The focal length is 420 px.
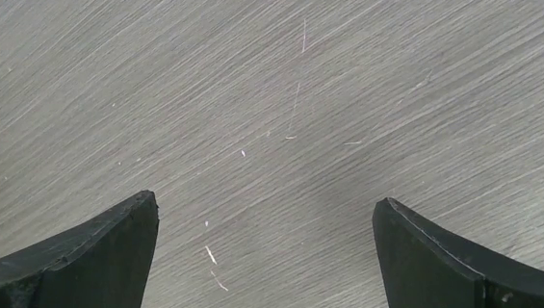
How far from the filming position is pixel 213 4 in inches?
14.62

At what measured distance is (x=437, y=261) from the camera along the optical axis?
0.09 metres

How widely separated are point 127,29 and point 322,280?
11.72 inches

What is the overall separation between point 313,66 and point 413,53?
0.242 feet

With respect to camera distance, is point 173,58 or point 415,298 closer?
point 415,298

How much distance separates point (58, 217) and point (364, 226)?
0.29m

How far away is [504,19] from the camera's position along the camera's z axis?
0.28m

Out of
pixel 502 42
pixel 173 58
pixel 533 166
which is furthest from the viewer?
pixel 173 58

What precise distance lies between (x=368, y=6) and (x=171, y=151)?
7.80 inches

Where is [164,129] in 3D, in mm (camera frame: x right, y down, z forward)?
(-95, -22, 367)

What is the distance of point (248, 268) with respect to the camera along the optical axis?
12.28 inches

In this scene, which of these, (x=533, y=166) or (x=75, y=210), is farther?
(x=75, y=210)

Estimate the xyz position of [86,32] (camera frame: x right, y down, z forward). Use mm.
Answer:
(-192, -126, 429)

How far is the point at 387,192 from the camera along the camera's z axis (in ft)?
0.93

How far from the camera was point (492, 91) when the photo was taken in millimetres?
269

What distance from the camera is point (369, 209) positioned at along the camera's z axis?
0.936ft

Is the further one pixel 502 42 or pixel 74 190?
pixel 74 190

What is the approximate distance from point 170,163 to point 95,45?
0.526ft

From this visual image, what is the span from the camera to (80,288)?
3.56 inches

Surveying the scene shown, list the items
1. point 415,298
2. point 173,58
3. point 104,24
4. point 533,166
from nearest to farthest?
point 415,298
point 533,166
point 173,58
point 104,24

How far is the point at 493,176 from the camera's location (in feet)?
0.85

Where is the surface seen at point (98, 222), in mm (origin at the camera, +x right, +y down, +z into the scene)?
(-48, 19, 114)
